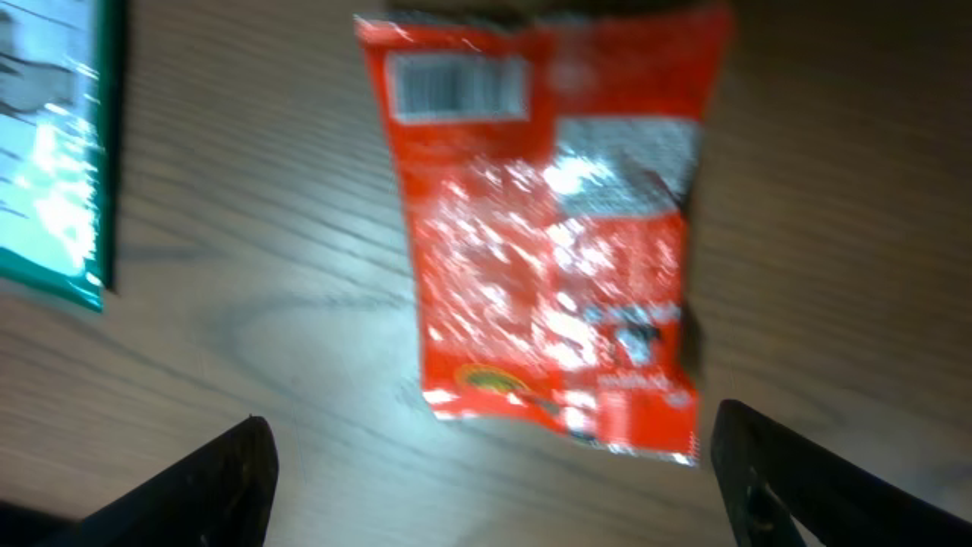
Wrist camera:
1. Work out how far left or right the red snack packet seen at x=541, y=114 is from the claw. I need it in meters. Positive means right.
+0.017
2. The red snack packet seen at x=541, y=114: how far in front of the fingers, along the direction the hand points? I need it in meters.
0.078
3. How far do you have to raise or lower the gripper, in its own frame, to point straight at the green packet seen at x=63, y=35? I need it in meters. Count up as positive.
+0.075
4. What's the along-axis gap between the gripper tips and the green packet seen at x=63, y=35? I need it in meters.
0.113
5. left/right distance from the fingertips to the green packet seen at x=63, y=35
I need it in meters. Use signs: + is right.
-0.144
